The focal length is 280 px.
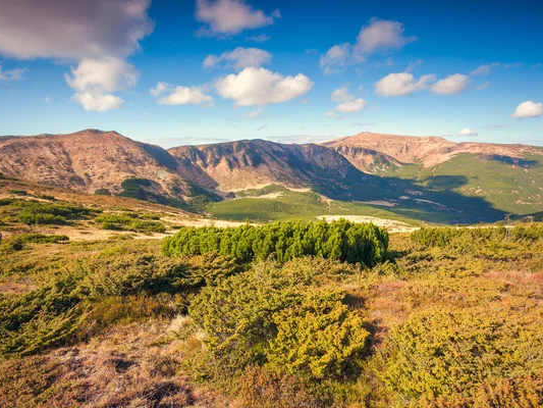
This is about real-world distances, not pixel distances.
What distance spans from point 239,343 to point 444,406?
5.23 metres

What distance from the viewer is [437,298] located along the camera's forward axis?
11.8m

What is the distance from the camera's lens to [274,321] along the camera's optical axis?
8.93 m

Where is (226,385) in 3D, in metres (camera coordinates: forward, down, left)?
(7.36, 4.76, 1.17)

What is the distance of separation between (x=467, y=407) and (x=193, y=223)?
233 ft

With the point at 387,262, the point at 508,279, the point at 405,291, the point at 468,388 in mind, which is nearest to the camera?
the point at 468,388

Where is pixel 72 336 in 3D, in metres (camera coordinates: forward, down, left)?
(10.09, 4.70, 7.03)

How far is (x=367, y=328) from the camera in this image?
30.6 ft

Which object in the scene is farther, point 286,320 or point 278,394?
point 286,320

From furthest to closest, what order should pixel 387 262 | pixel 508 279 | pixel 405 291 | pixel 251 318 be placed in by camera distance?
pixel 387 262, pixel 508 279, pixel 405 291, pixel 251 318

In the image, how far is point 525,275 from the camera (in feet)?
54.4

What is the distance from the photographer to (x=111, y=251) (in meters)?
26.7

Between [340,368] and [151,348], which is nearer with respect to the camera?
[340,368]

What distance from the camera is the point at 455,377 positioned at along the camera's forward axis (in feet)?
19.4

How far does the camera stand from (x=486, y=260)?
2375cm

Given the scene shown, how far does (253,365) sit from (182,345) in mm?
3022

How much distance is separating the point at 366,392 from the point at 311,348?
1.62 m

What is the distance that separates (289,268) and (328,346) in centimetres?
1035

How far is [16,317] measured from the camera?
10.2 meters

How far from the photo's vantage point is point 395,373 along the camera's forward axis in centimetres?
655

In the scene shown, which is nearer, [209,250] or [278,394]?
[278,394]

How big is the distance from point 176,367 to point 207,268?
8.53 metres

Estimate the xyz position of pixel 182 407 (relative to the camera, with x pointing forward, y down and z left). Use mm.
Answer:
(6907, 5000, 2164)
